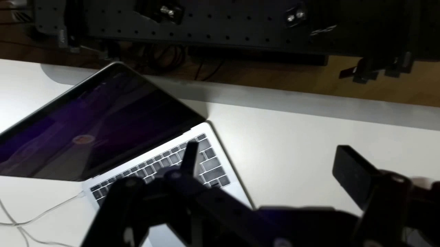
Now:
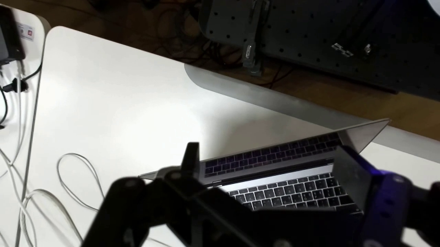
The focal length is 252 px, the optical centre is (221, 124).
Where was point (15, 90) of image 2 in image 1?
out of view
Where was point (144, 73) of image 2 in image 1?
[7, 80]
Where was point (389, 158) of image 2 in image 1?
[236, 115]
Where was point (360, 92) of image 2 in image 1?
[293, 70]
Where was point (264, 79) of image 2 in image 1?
[201, 76]
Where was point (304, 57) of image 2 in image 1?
[123, 32]
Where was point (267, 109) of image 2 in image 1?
hidden
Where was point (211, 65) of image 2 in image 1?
[149, 72]
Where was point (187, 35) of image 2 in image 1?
[121, 48]
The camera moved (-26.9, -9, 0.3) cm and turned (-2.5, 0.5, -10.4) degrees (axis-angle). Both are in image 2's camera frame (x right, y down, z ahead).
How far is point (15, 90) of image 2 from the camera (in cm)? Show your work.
Match in image 1: out of view, so can't triangulate
Depth ≈ 58.8 cm
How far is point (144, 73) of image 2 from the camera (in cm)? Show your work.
Match in image 1: (7, 80)
Lens distortion: small
With the camera's turn undone = (7, 80) rotated by (2.5, -0.5, 10.4) degrees = (13, 29)
Parallax in x = 13 − 144 = -131 px
Pixels from centre = 13 − 221 = -208 px
Depth = (focal length × move right − pixels from centre × move ahead) / parallax = (252 × (-26.9) − (-208) × 0.3) / (-131) = (-6778.8 − (-62.4)) / (-131) = -6716.4 / (-131) = 51.3 cm
